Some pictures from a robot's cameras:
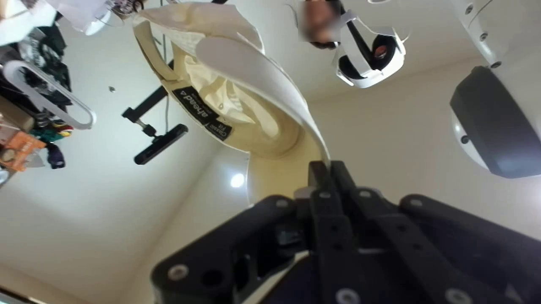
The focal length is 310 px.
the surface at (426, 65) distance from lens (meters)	2.79
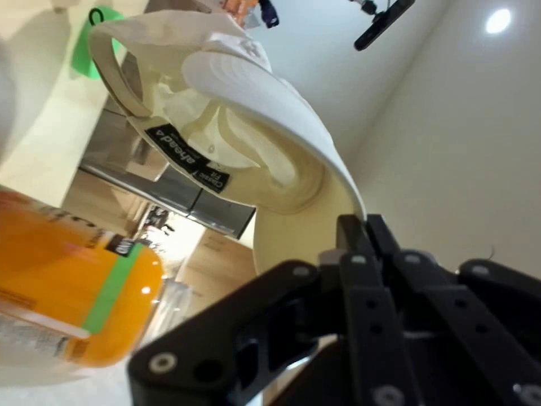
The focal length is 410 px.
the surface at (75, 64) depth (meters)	0.40
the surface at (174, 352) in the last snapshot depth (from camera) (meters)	0.09
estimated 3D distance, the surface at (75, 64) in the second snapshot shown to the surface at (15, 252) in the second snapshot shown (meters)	0.21
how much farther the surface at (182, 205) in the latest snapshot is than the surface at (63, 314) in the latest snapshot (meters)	3.40
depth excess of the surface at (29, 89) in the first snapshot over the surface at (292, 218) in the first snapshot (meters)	2.43
